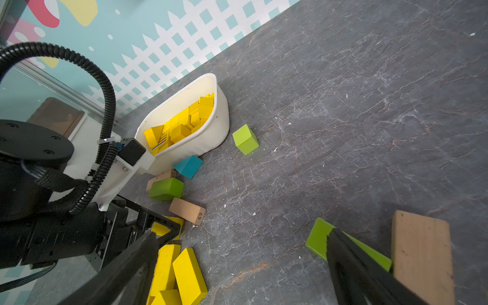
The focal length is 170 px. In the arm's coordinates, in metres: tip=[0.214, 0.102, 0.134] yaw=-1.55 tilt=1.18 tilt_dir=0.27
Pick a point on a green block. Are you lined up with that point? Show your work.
Green block: pixel (244, 138)
Where the gripper would land if lowered straight down: (302, 264)
Gap right in the image ~ -0.048 m
Gap up in the image ~ 0.159 m
Image right, in the arm's axes = (cos(yaw), sin(yaw)) = (cos(-1.55), sin(-1.55)) = (0.021, -1.000)
Image up, in the arm's axes = (-sin(yaw), cos(yaw)) = (1.000, 0.021)
Move = gap right * image right + gap up * image up = -0.048 * (0.021, -1.000) + 0.159 * (1.000, 0.021) = (0.158, 0.051) m
Target = tip + move = (0.214, 0.102) + (0.158, 0.051) = (0.372, 0.153) m
Length of the move = sqrt(0.158**2 + 0.051**2) = 0.166 m
Lined up (within 0.02 m)? 0.166 >= 0.02, so no
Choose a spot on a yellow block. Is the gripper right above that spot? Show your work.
Yellow block: pixel (192, 286)
Where the gripper would land if lowered straight down: (302, 264)
Gap right in the image ~ -0.140 m
Gap up in the image ~ -0.019 m
Image right, in the arm's axes = (cos(yaw), sin(yaw)) = (cos(-1.55), sin(-1.55)) = (0.021, -1.000)
Image up, in the arm's axes = (-sin(yaw), cos(yaw)) = (1.000, 0.021)
Move = gap right * image right + gap up * image up = -0.140 * (0.021, -1.000) + (-0.019) * (1.000, 0.021) = (-0.022, 0.140) m
Target = tip + move = (0.214, 0.102) + (-0.022, 0.140) = (0.192, 0.242) m
Length of the move = sqrt((-0.022)**2 + 0.140**2) = 0.142 m
Lined up (within 0.02 m)? 0.142 >= 0.02, so no
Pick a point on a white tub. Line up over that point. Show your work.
White tub: pixel (200, 142)
Where the gripper would land if lowered straight down: (302, 264)
Gap right in the image ~ -0.132 m
Gap up in the image ~ 0.176 m
Image right, in the arm's axes = (cos(yaw), sin(yaw)) = (cos(-1.55), sin(-1.55)) = (0.021, -1.000)
Image up, in the arm's axes = (-sin(yaw), cos(yaw)) = (1.000, 0.021)
Move = gap right * image right + gap up * image up = -0.132 * (0.021, -1.000) + 0.176 * (1.000, 0.021) = (0.173, 0.136) m
Target = tip + move = (0.214, 0.102) + (0.173, 0.136) = (0.387, 0.238) m
Length of the move = sqrt(0.173**2 + 0.136**2) = 0.220 m
Already lined up (within 0.02 m)? 0.220 >= 0.02, so no
